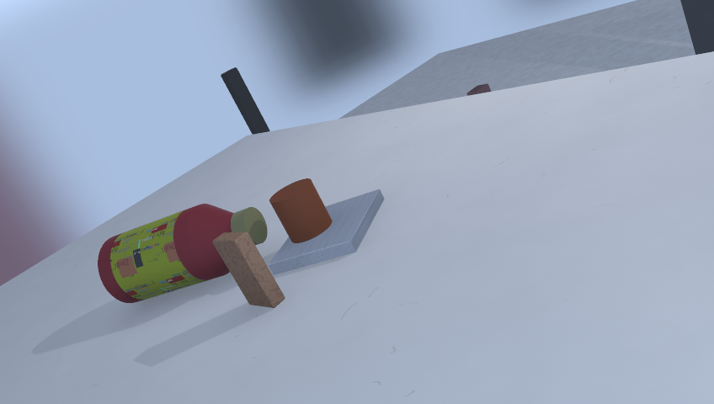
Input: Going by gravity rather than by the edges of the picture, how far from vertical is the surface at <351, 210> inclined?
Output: Around 90 deg
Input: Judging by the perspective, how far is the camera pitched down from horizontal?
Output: Around 18 deg
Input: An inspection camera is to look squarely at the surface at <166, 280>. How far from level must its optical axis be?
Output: Around 21 deg
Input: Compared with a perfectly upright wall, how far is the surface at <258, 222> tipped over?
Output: Around 0 deg
